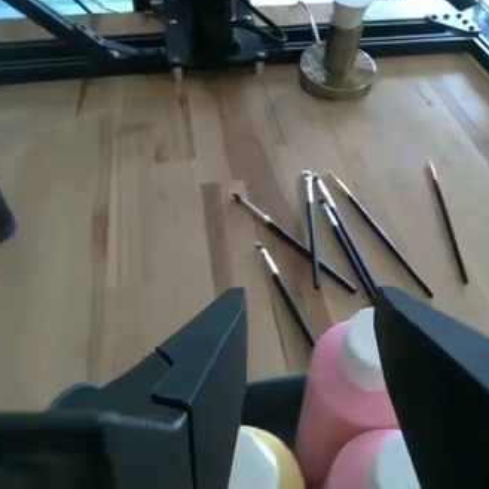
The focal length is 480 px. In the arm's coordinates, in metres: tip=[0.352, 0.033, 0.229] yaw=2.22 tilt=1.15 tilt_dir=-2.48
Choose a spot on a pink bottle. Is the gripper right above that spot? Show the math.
Pink bottle: at (345, 407)
Going straight down, the gripper lands at: (305, 458)
Error right in the image ≈ 0.017 m
Error up in the image ≈ 0.020 m
Image right, in the arm's axes = (cos(yaw), sin(yaw)) = (cos(2.22), sin(2.22)) = (-0.605, 0.797)
Image up, in the arm's axes = (-sin(yaw), cos(yaw)) = (-0.797, -0.605)
Move = error right * image right + error up * image up = 0.017 * (-0.605, 0.797) + 0.020 * (-0.797, -0.605) = (-0.026, 0.001) m
Target = tip + move = (0.352, 0.033) + (-0.026, 0.001) = (0.326, 0.034) m
Distance to move = sqrt((-0.026)^2 + 0.001^2) = 0.026 m
Lined up (within 0.02 m)? 0.026 >= 0.02, so no
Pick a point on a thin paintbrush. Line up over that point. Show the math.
Thin paintbrush: at (351, 198)
Going straight down, the gripper lands at: (305, 458)
Error right in the image ≈ 0.060 m
Error up in the image ≈ 0.287 m
Image right, in the arm's axes = (cos(yaw), sin(yaw)) = (cos(2.22), sin(2.22)) = (-0.605, 0.797)
Image up, in the arm's axes = (-sin(yaw), cos(yaw)) = (-0.797, -0.605)
Move = error right * image right + error up * image up = 0.060 * (-0.605, 0.797) + 0.287 * (-0.797, -0.605) = (-0.265, -0.126) m
Target = tip + move = (0.352, 0.033) + (-0.265, -0.126) = (0.087, -0.093) m
Distance to move = sqrt((-0.265)^2 + (-0.126)^2) = 0.293 m
Lined up to begin with (within 0.02 m)? 0.293 >= 0.02, so no
